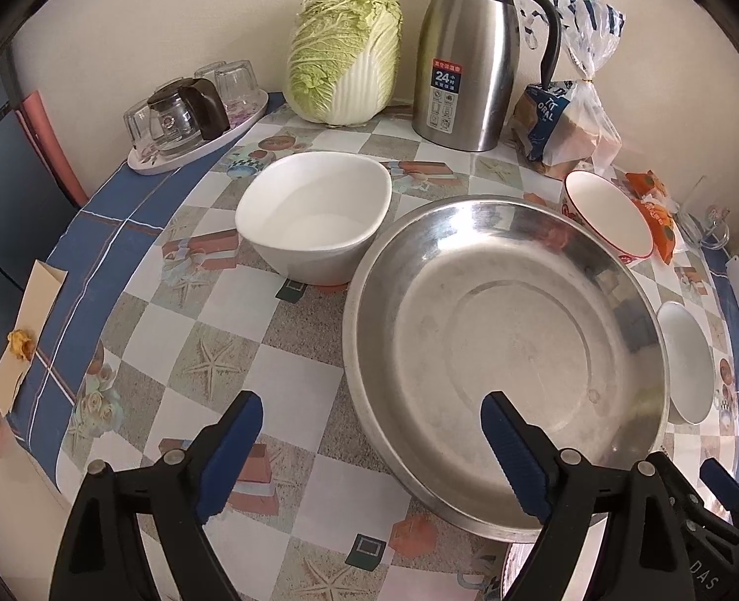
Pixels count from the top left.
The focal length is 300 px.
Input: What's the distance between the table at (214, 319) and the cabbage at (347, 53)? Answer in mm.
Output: 306 millimetres
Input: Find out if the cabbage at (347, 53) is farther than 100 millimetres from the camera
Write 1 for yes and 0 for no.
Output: 1
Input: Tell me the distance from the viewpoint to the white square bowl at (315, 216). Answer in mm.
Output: 274 millimetres
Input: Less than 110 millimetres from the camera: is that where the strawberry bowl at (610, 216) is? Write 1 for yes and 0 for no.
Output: 0
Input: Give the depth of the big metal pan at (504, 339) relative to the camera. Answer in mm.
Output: 184 millimetres
